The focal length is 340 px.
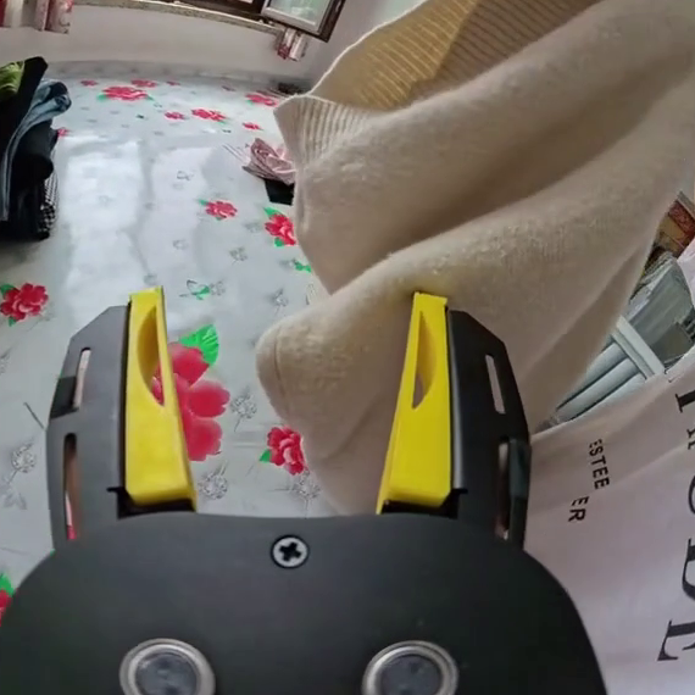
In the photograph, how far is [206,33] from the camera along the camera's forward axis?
4.159 ft

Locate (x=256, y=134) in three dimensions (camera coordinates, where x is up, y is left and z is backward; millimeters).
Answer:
(861, 357, -1173)

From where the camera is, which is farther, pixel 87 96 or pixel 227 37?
pixel 227 37

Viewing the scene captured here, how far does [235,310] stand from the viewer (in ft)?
1.975

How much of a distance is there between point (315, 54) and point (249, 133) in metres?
1.375

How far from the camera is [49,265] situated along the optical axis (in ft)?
1.494

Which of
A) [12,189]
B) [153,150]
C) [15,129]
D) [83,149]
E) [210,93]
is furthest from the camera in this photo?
[210,93]

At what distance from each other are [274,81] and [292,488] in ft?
8.112

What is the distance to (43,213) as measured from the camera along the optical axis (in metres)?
0.452

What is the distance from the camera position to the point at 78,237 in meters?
0.522

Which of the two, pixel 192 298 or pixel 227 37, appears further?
pixel 227 37

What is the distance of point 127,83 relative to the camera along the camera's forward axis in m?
1.064

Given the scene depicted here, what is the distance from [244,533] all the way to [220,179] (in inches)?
39.83

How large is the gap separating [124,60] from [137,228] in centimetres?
148.7

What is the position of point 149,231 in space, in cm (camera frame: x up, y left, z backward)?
(24.0, 42.4, -61.9)

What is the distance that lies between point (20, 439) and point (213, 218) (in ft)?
2.059

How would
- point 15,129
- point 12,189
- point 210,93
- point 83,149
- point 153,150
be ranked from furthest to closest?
point 210,93
point 153,150
point 83,149
point 12,189
point 15,129

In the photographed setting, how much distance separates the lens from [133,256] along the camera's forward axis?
56.2 centimetres

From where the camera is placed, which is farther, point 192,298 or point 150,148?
point 150,148

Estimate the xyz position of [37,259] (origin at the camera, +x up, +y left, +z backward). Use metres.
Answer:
(0.140, 0.574, -0.448)

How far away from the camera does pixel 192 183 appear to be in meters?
0.786

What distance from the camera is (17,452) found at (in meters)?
0.295

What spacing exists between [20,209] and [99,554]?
690mm
